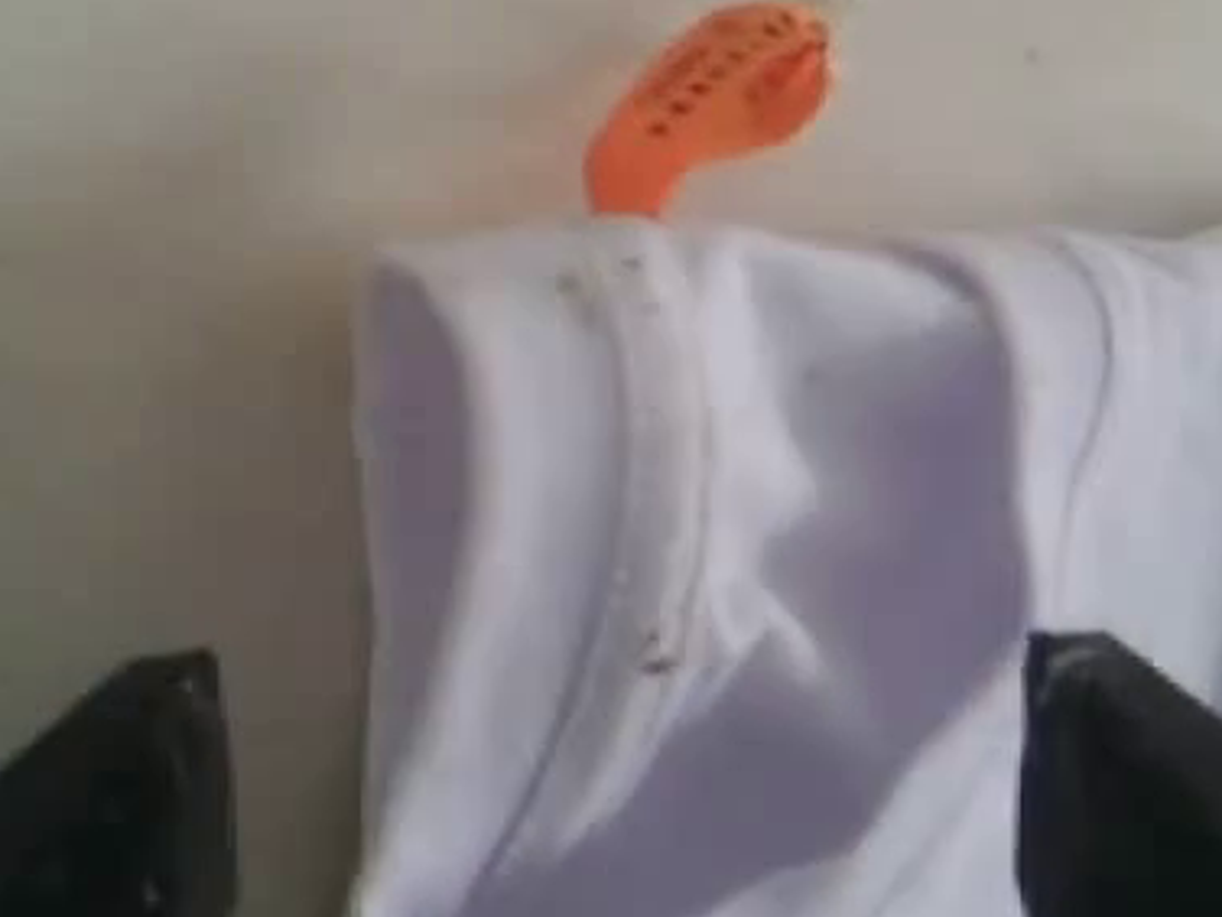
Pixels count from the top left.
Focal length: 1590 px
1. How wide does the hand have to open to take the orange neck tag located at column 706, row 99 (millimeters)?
My estimate is 16 millimeters.
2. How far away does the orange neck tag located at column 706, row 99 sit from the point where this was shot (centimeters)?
The depth is 18.3 centimeters.
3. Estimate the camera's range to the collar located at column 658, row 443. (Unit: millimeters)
About 148 millimeters.
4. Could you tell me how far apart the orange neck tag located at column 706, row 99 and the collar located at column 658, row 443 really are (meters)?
About 0.051 meters apart.
